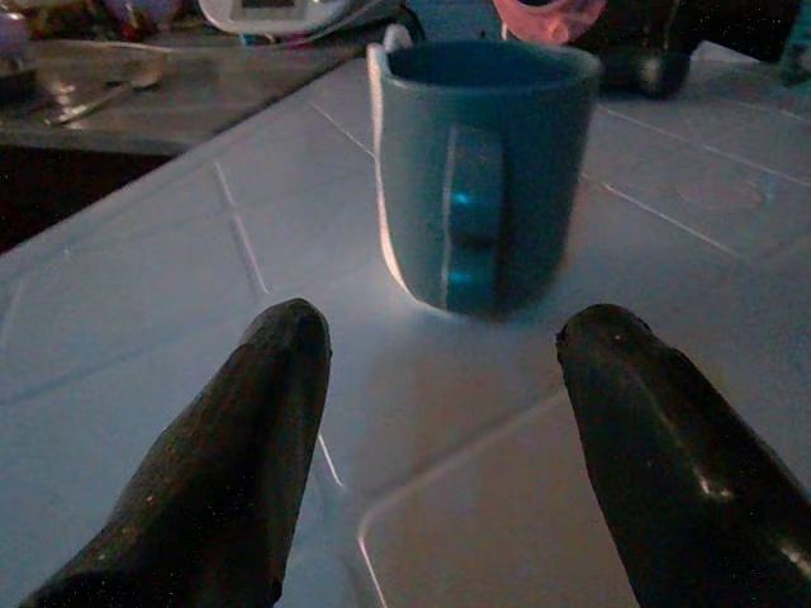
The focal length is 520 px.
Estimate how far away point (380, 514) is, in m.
0.126
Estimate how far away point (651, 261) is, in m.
0.221
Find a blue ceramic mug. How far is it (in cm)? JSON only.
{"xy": [479, 193], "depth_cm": 15.0}
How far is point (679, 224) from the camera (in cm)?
24.9
